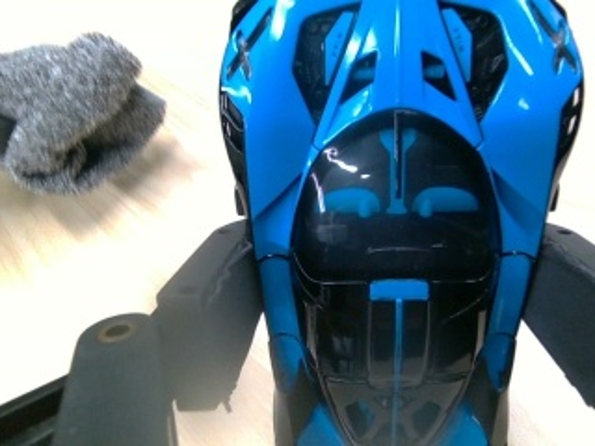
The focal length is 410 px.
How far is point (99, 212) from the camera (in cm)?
25.2
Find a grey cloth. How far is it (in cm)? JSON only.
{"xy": [86, 116], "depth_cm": 19.8}
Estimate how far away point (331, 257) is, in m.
0.072
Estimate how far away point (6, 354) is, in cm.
22.2
